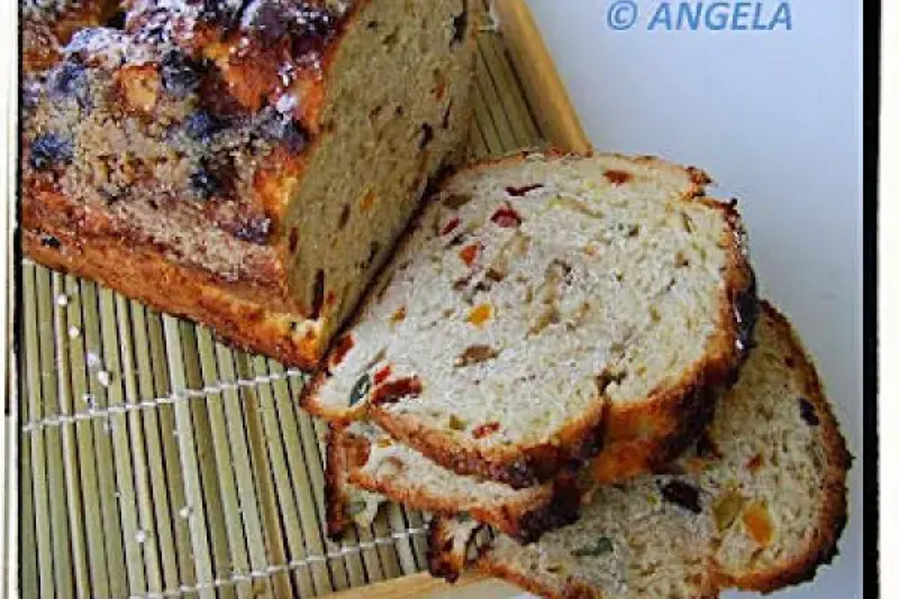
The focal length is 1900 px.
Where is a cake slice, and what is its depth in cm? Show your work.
Location: (550, 321)
Edge pixels: (303, 402), (743, 253)
Apparent span = √((743 - 303)² + (402 - 253)²) = 465 px
Real span ≈ 11.0 cm
Distance from the camera = focal length · real span / apparent span = 1900 · 11.0 / 465 = 44.9 cm
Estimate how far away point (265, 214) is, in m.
0.411
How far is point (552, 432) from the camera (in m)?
0.428
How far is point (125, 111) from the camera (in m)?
0.417
